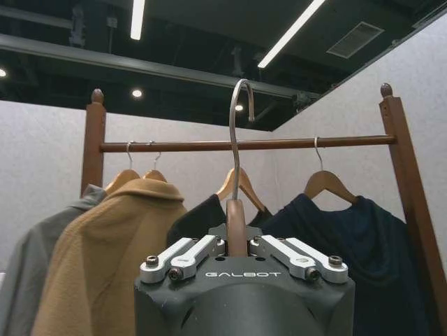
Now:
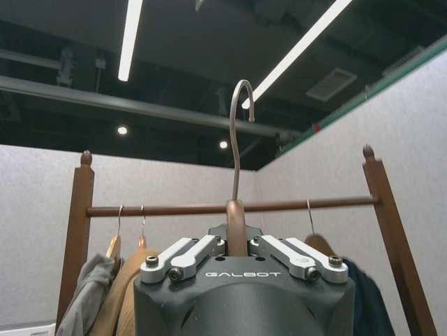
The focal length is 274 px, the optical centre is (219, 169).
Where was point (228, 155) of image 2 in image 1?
[243, 117]
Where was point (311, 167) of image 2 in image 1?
[328, 125]
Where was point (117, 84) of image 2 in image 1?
[130, 43]
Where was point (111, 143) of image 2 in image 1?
[126, 104]
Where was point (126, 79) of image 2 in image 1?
[138, 38]
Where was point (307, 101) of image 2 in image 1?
[328, 60]
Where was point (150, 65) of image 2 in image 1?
[163, 23]
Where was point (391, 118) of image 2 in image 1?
[417, 68]
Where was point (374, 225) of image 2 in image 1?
[390, 181]
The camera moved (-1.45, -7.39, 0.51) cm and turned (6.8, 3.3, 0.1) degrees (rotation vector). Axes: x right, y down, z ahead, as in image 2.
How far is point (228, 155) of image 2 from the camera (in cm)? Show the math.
Match in image 1: (243, 117)
Lens distortion: small
With the camera's turn undone = (243, 117) rotated by (-6.8, -3.3, -0.1) degrees = (227, 150)
Parallax in y = 150 - 155 = -5 px, too small to triangulate
Depth by eye: about 623.7 cm
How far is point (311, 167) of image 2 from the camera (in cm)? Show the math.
Match in image 1: (328, 125)
Lens distortion: small
With the camera's turn undone = (328, 125) rotated by (-6.8, -3.3, -0.1) degrees = (309, 158)
Parallax in y = 158 - 167 = -9 px, too small to triangulate
Depth by eye: about 210.5 cm
